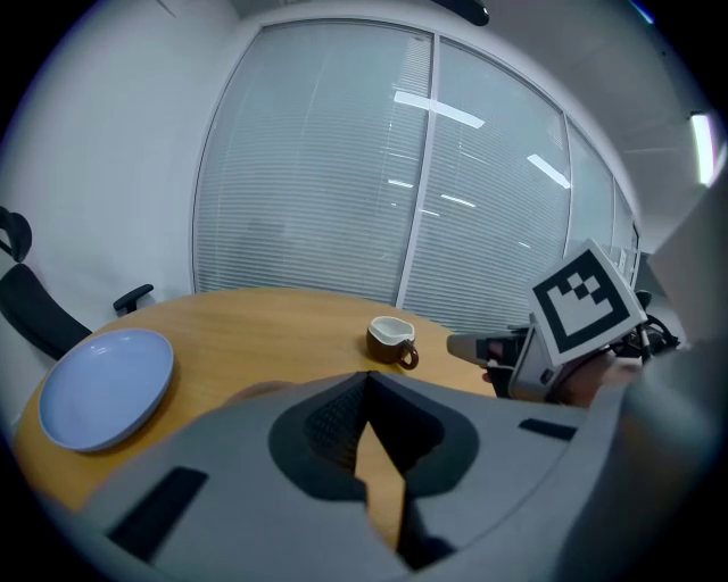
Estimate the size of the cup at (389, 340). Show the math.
Real span ≈ 9.2 cm
Endpoints: (367, 334), (414, 347)
Span in the image = √((414 − 367)² + (347 − 334)²) = 49 px
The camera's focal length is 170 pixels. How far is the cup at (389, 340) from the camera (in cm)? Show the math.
Depth = focal length × real span / span in the image = 170 × 9.2 / 49 = 31.9 cm
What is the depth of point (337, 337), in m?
0.380
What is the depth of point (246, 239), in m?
0.640
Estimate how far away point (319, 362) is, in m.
0.289
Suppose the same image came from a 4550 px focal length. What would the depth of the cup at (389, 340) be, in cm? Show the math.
Depth = focal length × real span / span in the image = 4550 × 9.2 / 49 = 854.3 cm
